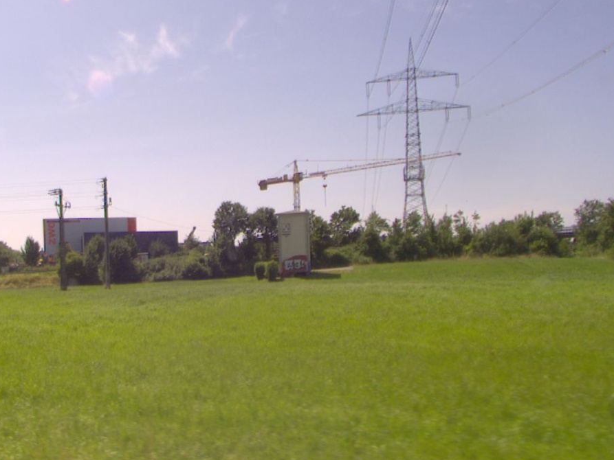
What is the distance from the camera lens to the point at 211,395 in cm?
1217

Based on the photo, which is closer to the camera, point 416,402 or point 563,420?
point 563,420

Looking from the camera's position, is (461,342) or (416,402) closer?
(416,402)

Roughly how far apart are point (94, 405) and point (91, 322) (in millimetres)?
19884

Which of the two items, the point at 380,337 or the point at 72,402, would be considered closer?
the point at 72,402

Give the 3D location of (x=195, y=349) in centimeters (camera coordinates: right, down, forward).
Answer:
(-336, 347, 2009)

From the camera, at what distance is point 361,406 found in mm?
11456

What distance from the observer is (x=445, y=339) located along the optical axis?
21946mm

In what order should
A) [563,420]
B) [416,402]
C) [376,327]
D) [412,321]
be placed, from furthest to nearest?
1. [412,321]
2. [376,327]
3. [416,402]
4. [563,420]

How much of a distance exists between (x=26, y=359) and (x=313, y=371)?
7.78 m

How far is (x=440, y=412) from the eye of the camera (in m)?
10.8

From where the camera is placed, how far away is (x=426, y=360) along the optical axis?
56.4 ft

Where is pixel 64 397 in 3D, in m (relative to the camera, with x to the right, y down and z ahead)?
(-4.54, 3.02, 12.00)

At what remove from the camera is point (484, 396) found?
11.7 m

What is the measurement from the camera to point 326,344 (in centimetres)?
2042

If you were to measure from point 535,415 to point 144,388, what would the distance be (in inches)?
277

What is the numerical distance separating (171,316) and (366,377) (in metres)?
22.0

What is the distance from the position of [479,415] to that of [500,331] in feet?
44.6

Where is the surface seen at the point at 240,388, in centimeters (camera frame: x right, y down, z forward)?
(-124, 284, 1248)

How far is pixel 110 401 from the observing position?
1153 centimetres

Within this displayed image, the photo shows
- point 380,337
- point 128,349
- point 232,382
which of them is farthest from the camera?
point 380,337

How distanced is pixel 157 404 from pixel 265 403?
1.90m

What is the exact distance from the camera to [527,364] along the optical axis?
16.1 meters
